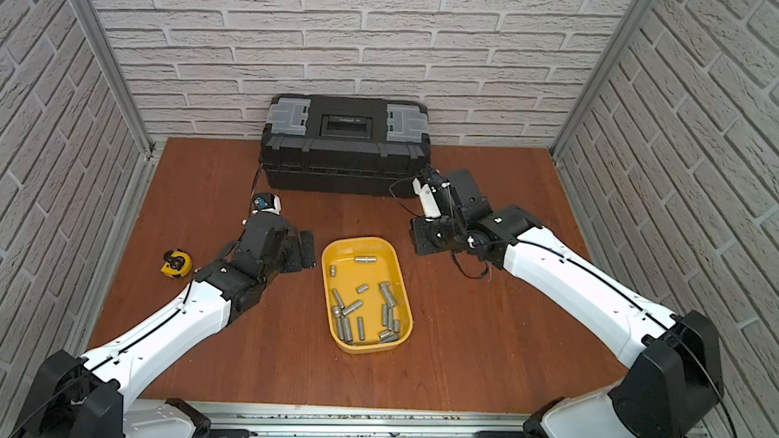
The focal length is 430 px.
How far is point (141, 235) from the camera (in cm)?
105.1
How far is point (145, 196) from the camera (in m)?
1.126
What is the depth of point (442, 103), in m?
1.167
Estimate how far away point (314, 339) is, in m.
0.887
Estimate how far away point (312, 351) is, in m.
0.876
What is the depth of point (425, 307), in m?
0.938
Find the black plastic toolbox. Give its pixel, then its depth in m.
(318, 144), 1.005 m
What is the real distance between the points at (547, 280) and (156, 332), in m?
0.471
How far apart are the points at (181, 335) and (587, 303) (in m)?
0.467
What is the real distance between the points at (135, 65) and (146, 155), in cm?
29.2
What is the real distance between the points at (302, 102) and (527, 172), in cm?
65.1
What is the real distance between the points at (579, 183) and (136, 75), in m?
1.204
